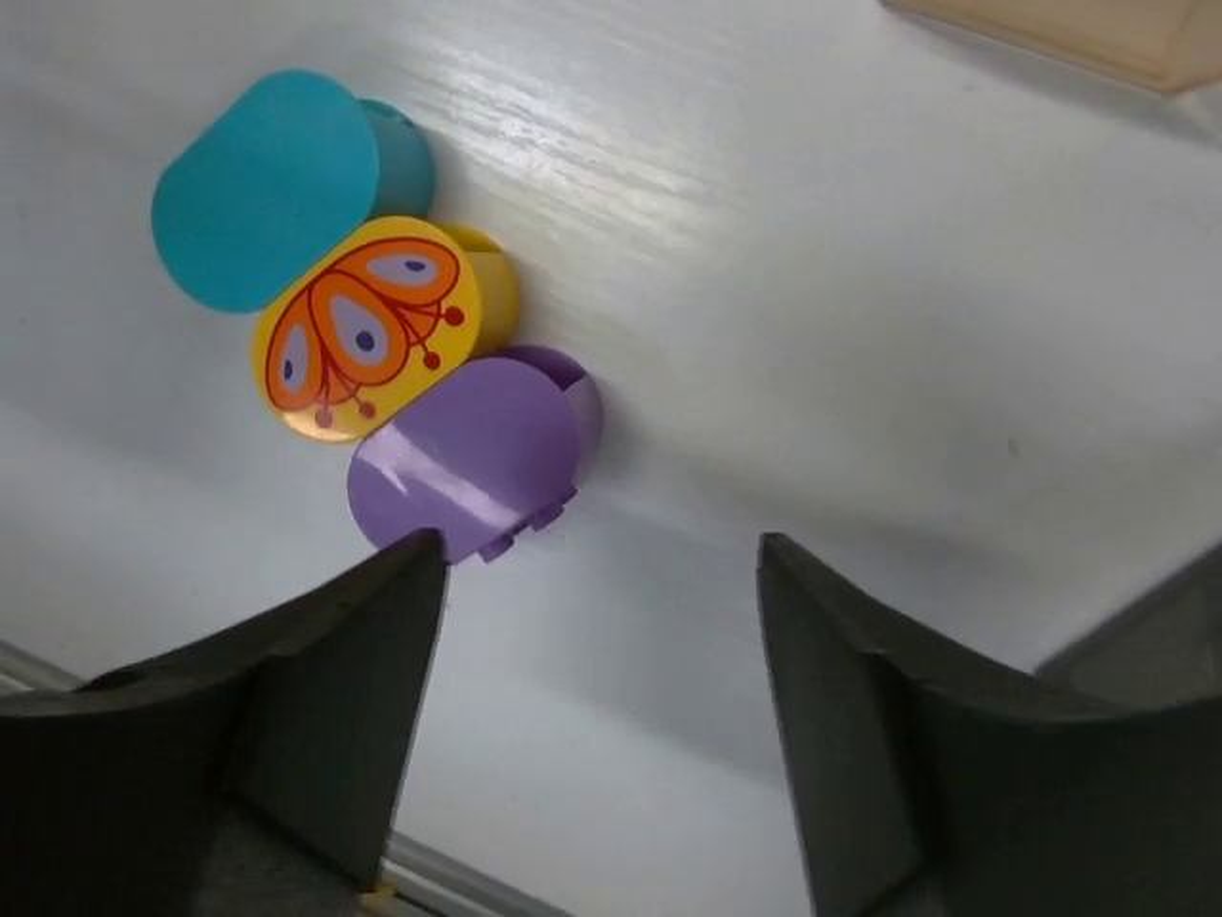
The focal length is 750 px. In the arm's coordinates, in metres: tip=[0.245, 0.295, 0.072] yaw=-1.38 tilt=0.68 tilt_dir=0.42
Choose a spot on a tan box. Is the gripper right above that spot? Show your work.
Tan box: at (1159, 46)
Going straight down, the gripper lands at: (645, 479)
Offset right in the image ≈ 0.115 m
Offset up in the image ≈ 0.103 m
Image right, in the arm's axes = (cos(yaw), sin(yaw)) = (cos(-1.38), sin(-1.38)) = (0.190, -0.982)
Image up, in the arm's axes = (-sin(yaw), cos(yaw)) = (0.982, 0.190)
Move = offset right × image right + offset up × image up = 0.115 × (0.190, -0.982) + 0.103 × (0.982, 0.190) = (0.123, -0.093) m
New position = tip + move = (0.245, 0.295) + (0.123, -0.093) = (0.368, 0.202) m
Distance to move = √(0.123² + (-0.093)²) = 0.154 m
Lined up (within 0.02 m)? 0.154 ≥ 0.02, so no
